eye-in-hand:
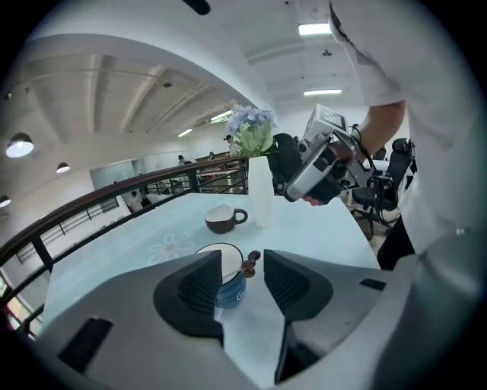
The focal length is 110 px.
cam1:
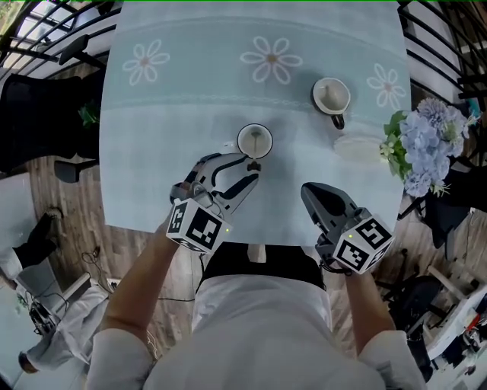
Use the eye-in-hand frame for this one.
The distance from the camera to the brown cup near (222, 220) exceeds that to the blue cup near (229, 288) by 212 mm.
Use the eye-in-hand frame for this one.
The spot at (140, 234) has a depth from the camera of 373 mm.
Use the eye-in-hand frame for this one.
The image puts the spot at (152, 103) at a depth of 2591 mm.
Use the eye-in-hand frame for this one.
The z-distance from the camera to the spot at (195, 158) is 5370 mm.
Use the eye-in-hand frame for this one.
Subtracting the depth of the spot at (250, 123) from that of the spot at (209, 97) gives 2960 mm.
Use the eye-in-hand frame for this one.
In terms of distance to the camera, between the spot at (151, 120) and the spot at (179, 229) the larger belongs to the spot at (151, 120).
